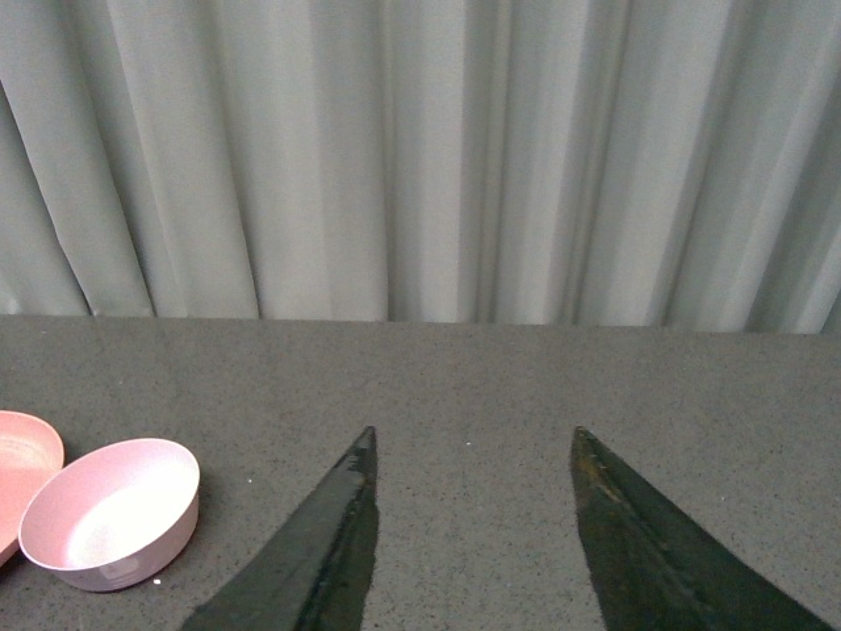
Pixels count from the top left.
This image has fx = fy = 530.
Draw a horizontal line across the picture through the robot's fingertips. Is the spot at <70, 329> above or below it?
The spot at <70, 329> appears above the robot's fingertips in the picture.
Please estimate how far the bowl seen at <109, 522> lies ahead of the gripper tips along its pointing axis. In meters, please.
Estimated 0.204 meters.
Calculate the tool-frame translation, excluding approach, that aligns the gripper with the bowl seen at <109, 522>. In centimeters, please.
Go 26.0 centimeters to the left and 28.0 centimeters down.
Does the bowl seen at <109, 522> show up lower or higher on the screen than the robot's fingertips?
The bowl seen at <109, 522> is lower in the camera image.
